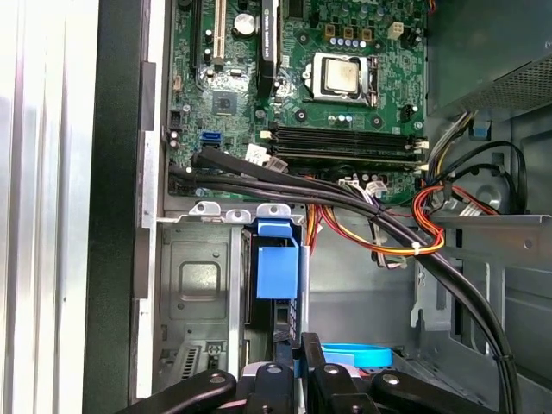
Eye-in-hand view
From the viewpoint of this photo, the spot at (x=147, y=379) is 15.2 cm away.
Along the camera's viewing axis, the spot at (x=528, y=315) is 21.8 cm out.
The disk at (x=278, y=266) sits 17.1 cm from the camera.
Measured from the camera, the farther of the spot at (x=251, y=80) and the spot at (x=100, y=270) is the spot at (x=251, y=80).
The camera sees the spot at (x=420, y=32) at a depth of 33.4 cm.
Ranking the spot at (x=481, y=304) and the spot at (x=412, y=309) by depth, the farther comes out as the spot at (x=412, y=309).
The vector from the spot at (x=528, y=315) to the disk at (x=278, y=266) has a length of 17.3 cm.
